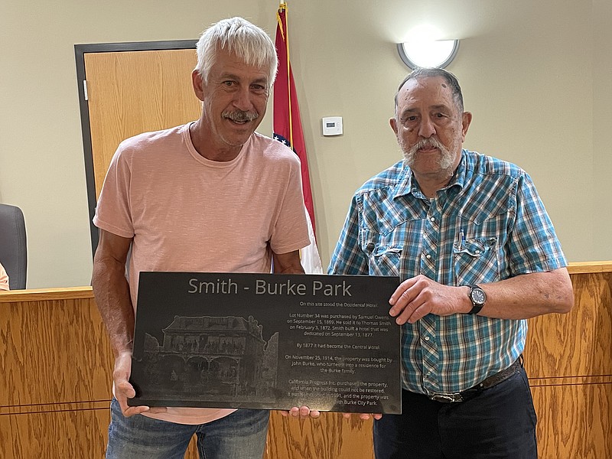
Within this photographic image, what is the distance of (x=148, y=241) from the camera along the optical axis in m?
1.50

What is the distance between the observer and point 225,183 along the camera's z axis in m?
1.50

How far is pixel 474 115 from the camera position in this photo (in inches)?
163

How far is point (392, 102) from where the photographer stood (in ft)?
13.4

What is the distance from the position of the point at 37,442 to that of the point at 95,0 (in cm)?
296

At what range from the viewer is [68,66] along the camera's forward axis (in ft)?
13.6

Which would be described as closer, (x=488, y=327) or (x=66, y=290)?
(x=488, y=327)

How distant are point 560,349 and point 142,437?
1486 mm

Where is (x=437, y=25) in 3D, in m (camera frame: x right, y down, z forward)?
(0.85, -1.32, 4.08)

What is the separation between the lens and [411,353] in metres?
1.53

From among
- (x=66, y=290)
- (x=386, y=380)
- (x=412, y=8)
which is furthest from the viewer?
(x=412, y=8)

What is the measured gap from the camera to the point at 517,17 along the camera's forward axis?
161 inches

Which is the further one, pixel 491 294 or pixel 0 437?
pixel 0 437

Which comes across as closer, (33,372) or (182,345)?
(182,345)

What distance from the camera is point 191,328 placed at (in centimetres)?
140

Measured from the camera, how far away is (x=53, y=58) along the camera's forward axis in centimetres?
414

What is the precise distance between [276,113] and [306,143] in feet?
1.05

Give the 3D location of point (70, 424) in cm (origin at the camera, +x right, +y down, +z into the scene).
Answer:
(-82, 68, 220)

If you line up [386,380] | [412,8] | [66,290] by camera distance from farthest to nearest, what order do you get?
[412,8] → [66,290] → [386,380]

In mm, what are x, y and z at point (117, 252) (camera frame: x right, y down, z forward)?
(-460, 57, 1540)

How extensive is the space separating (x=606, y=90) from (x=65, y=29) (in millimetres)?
3533

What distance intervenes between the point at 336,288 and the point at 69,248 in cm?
330

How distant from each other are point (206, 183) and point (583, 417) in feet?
5.38
